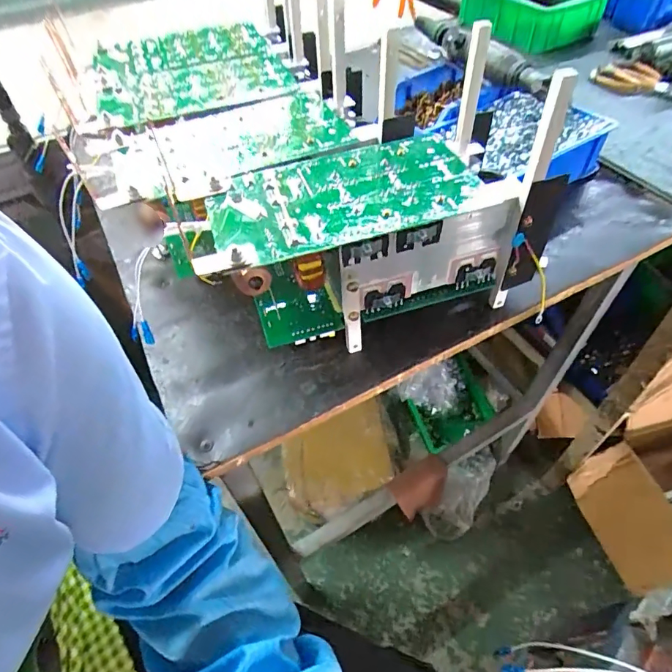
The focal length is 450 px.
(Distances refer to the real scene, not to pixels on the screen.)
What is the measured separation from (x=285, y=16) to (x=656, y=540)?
116.5 cm

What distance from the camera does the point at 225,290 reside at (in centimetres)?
49.0

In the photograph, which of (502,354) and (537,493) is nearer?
(502,354)

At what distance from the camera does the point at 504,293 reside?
0.459 m

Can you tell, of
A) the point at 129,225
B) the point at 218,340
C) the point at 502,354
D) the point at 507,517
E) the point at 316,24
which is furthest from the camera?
the point at 507,517

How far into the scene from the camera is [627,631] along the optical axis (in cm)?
48.1

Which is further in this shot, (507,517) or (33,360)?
(507,517)

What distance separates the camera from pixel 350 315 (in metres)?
0.396

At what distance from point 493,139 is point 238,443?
1.563ft

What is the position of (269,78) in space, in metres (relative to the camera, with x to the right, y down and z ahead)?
(-0.078, -0.301, 0.527)

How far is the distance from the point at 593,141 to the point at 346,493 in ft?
2.464

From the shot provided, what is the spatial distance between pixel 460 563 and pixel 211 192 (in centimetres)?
96.9

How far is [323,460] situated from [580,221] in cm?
71.7

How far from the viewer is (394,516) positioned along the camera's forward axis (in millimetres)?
1070

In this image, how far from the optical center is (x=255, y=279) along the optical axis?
36.2cm

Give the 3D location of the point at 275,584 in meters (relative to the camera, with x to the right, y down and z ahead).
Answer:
(-0.048, 0.196, 0.355)

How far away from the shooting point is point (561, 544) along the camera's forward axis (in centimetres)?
101.3

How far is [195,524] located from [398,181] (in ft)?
1.042

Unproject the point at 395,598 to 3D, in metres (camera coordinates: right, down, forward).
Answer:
(0.130, 0.571, 0.980)

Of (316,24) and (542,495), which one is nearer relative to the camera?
(316,24)

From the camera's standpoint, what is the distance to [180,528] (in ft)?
1.055

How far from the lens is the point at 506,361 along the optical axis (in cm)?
95.8

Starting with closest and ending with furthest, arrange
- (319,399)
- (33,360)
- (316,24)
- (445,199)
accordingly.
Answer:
(33,360) < (445,199) < (319,399) < (316,24)
